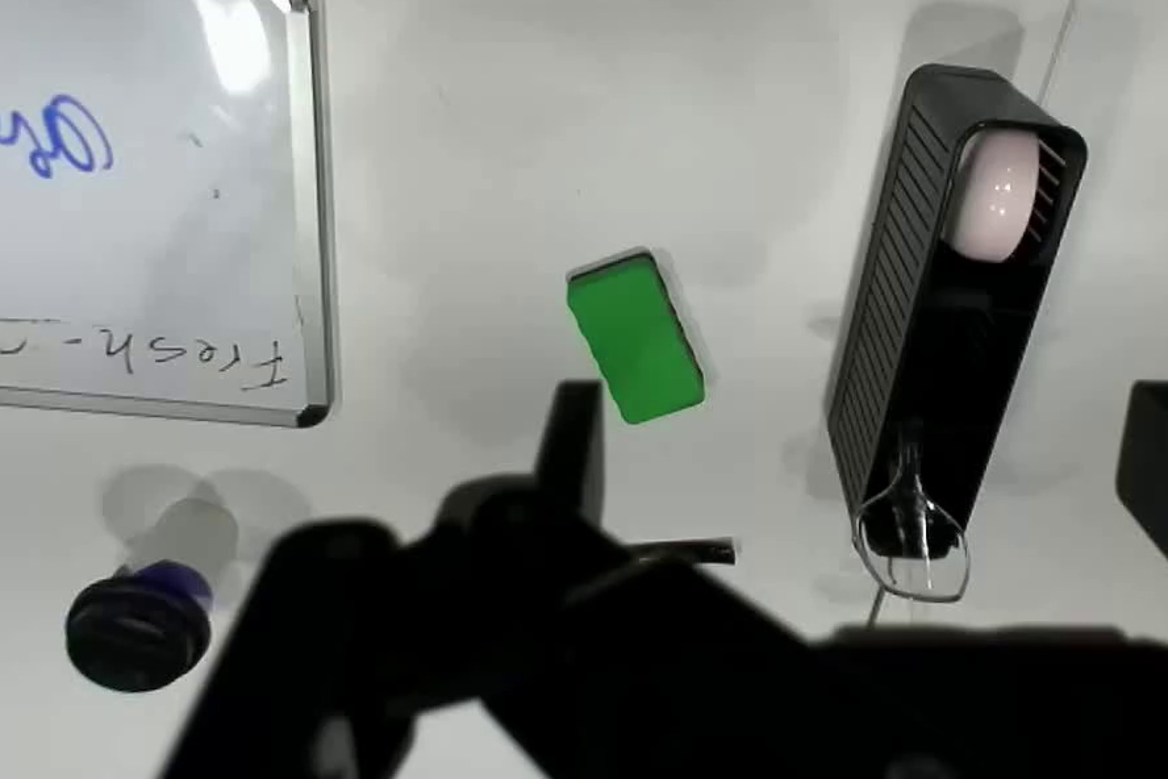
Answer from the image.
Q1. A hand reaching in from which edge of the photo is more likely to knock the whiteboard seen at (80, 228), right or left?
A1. left

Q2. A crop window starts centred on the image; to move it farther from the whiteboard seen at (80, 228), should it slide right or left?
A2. right

